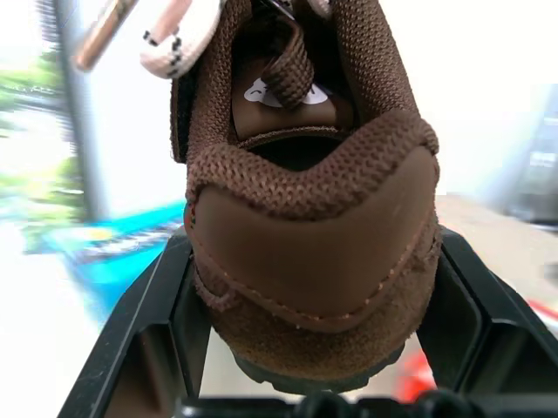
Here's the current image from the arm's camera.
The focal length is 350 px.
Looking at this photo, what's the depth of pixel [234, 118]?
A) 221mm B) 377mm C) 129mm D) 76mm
D)
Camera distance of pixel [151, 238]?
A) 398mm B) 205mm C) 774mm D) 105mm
A)
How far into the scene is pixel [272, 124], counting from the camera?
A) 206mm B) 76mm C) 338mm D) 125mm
B)
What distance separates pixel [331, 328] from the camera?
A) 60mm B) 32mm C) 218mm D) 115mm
A)
